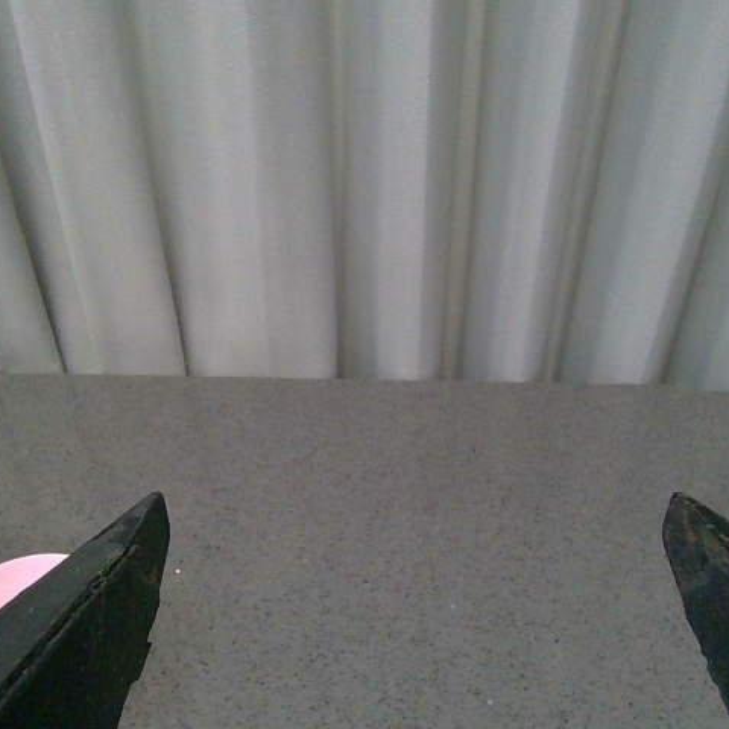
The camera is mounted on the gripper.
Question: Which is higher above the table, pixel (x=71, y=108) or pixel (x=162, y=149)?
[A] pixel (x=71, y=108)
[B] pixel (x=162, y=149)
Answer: [A] pixel (x=71, y=108)

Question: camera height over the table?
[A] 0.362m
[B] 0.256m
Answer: [A] 0.362m

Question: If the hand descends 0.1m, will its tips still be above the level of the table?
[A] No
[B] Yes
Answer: [B] Yes

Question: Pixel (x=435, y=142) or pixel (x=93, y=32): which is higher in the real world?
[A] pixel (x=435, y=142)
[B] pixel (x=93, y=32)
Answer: [B] pixel (x=93, y=32)

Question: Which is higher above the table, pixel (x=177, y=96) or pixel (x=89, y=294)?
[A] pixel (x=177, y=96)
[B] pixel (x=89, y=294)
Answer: [A] pixel (x=177, y=96)

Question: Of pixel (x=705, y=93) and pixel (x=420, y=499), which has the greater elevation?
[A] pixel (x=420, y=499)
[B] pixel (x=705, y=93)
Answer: [B] pixel (x=705, y=93)

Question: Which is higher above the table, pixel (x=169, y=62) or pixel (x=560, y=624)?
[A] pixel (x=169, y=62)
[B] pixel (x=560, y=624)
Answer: [A] pixel (x=169, y=62)

